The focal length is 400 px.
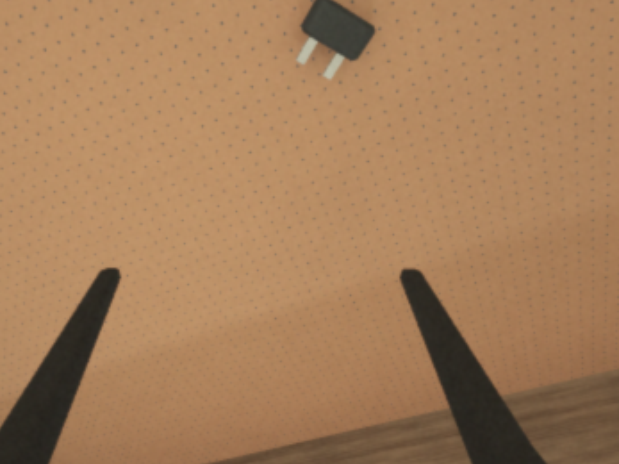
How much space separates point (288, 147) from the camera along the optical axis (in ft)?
1.032

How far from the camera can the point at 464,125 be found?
0.323 m

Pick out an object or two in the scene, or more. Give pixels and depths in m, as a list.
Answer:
- charger (334, 33): 0.250 m

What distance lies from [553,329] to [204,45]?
477 millimetres

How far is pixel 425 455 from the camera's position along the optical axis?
1.811ft

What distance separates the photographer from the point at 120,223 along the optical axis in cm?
34.1

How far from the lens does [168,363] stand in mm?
471

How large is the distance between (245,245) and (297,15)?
0.671 feet

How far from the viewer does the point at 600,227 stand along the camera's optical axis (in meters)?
0.407

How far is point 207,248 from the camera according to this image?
1.215ft

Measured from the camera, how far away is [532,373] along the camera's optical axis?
54.9cm

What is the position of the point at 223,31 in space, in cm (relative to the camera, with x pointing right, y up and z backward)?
(-5.9, 13.7, -25.3)

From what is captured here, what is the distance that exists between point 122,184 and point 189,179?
0.058m

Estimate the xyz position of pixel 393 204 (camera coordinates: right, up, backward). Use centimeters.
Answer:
(7.1, 2.6, -36.3)
